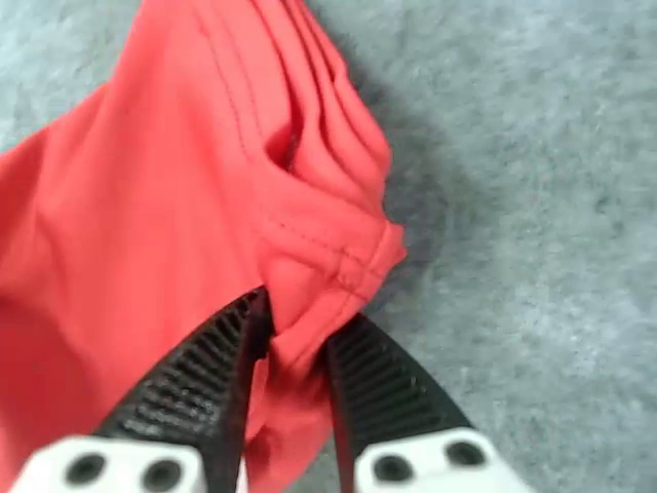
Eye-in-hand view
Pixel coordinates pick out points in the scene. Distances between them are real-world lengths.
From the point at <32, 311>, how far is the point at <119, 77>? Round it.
Best guess: 9 centimeters.
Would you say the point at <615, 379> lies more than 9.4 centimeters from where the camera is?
Yes
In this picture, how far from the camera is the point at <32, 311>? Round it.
Its depth is about 16 centimeters.
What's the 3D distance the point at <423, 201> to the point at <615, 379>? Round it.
Roughly 9 centimeters in a straight line.
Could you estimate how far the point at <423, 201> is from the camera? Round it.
Approximately 16 centimeters.
